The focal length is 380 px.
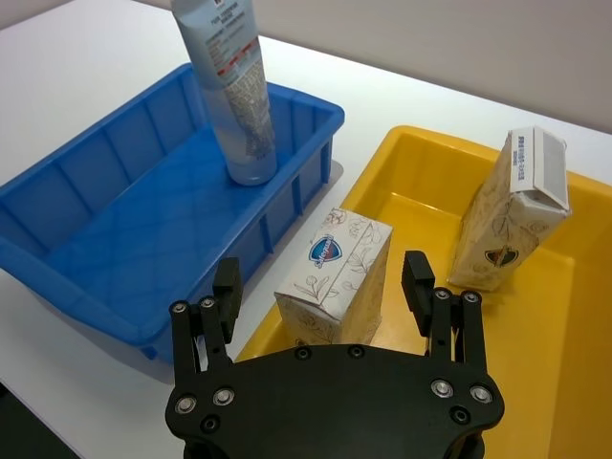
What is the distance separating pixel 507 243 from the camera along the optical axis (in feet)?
0.743

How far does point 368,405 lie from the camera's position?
0.337 ft

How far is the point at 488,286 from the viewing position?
0.267 metres

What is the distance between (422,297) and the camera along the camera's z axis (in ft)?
0.528

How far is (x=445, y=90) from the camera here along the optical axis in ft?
1.457

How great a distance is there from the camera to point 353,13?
1.482 feet

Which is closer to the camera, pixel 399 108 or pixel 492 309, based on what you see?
pixel 492 309

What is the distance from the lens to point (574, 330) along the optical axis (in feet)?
0.811

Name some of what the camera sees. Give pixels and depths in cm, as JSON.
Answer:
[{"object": "cream carton", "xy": [335, 278], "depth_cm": 16.9}]

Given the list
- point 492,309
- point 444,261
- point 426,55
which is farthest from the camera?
point 426,55

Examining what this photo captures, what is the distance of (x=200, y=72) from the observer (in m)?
0.254

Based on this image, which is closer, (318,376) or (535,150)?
(318,376)

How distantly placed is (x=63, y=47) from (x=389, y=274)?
57.2 centimetres

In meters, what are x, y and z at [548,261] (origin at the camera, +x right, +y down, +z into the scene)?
(0.190, 0.027, 0.294)

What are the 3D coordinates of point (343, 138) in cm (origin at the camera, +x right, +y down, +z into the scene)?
(3.9, -9.5, 39.9)

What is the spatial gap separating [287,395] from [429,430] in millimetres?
39

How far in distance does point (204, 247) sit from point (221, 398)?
216 millimetres

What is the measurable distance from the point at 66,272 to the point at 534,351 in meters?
0.356
